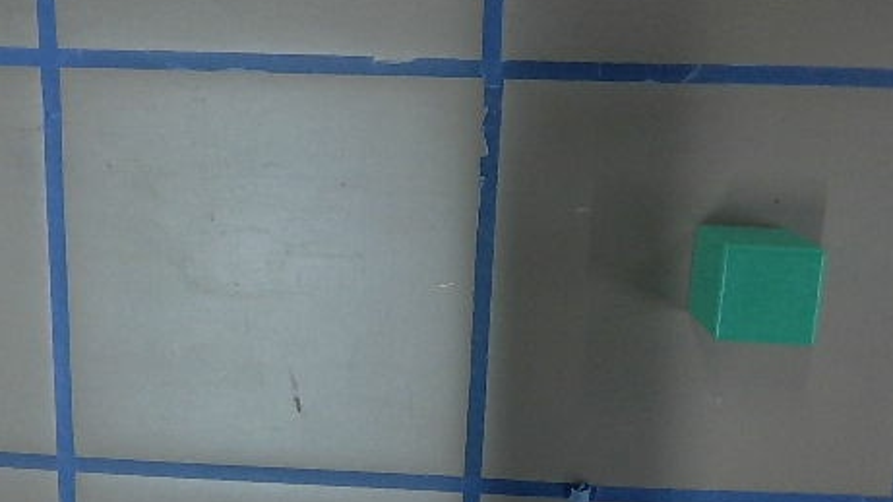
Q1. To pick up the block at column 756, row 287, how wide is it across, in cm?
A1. 6.1 cm

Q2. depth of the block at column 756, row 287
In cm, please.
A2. 43.4 cm

